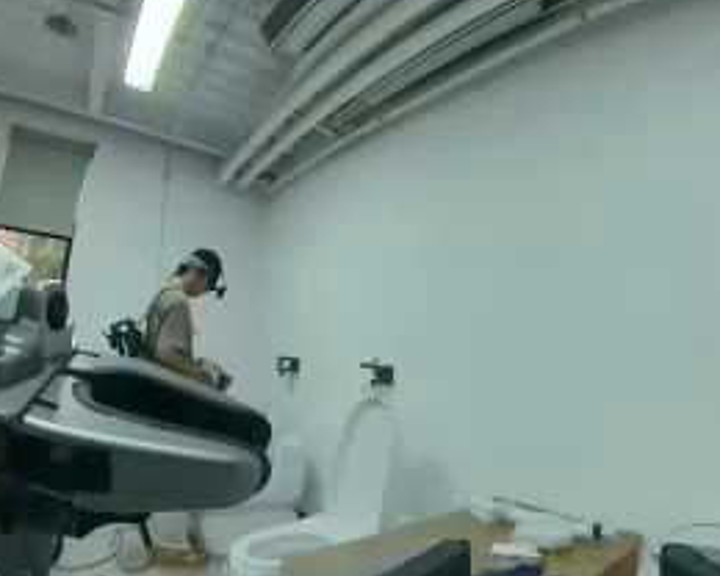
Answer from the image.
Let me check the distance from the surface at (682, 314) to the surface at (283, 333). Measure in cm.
274
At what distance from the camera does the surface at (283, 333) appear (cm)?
325
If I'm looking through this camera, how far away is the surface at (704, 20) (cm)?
99
